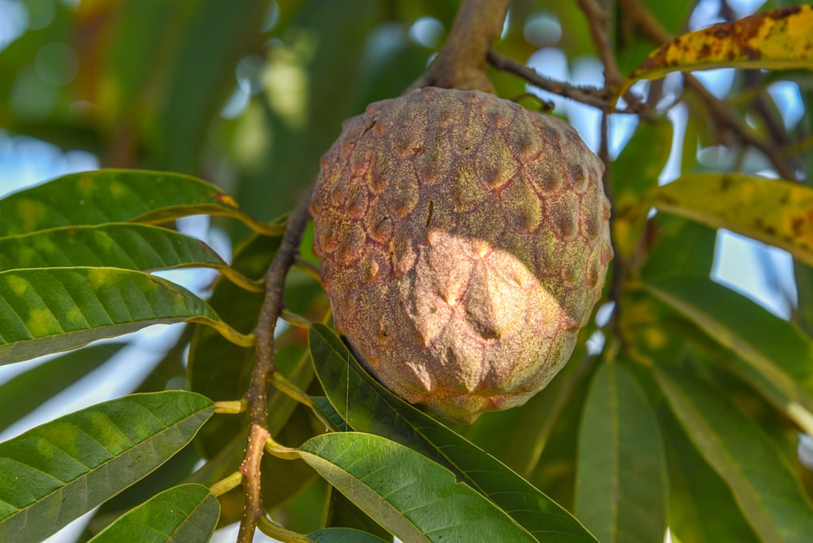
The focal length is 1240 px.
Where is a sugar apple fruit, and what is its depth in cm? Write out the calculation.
Pixel: (462, 245)
Endpoints: (430, 87), (489, 409)
Size in the image = √((489 − 430)² + (409 − 87)²) = 327 px
Actual size ≈ 8.9 cm
Distance = focal length × actual size / size in the image = 1240 × 8.9 / 327 = 33.7 cm
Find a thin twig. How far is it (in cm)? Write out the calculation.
Pixel: (550, 84)
Endpoints: (489, 58), (606, 104)
Size in the image = √((606 − 489)² + (104 − 58)²) = 126 px
Actual size ≈ 4.0 cm
Distance = focal length × actual size / size in the image = 1240 × 4.0 / 126 = 39.4 cm
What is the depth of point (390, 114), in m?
0.354
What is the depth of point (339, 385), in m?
0.346
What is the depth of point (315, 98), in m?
0.575
